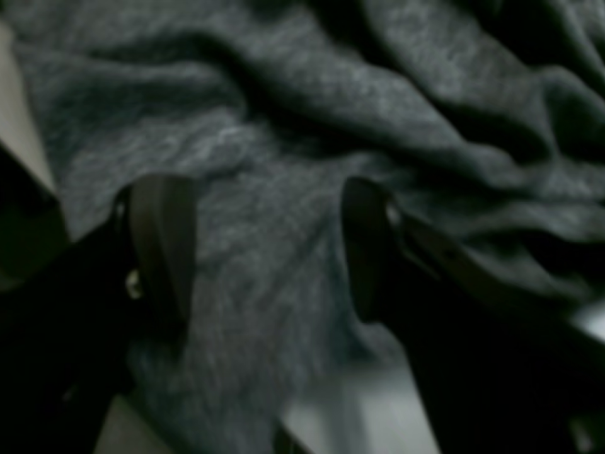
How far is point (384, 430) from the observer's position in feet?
0.436

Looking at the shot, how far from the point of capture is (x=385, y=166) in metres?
0.128

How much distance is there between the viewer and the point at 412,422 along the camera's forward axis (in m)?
0.134

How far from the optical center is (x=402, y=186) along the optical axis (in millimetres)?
128
